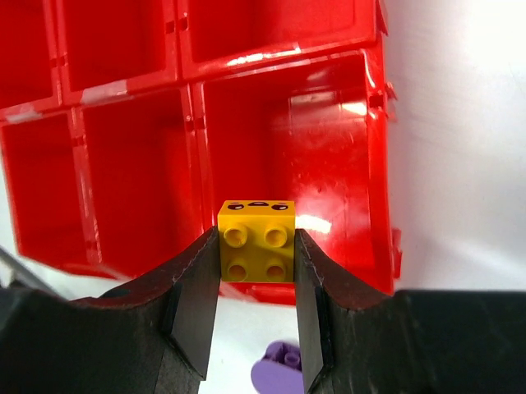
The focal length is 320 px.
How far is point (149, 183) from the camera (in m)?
0.32
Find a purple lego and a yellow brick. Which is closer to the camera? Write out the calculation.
Purple lego: at (276, 373), depth ≈ 26.9 cm
Yellow brick: at (256, 229), depth ≈ 13.1 cm
Depths: 13.1 < 26.9
Answer: yellow brick
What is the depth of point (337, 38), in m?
0.16
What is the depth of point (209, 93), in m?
0.21
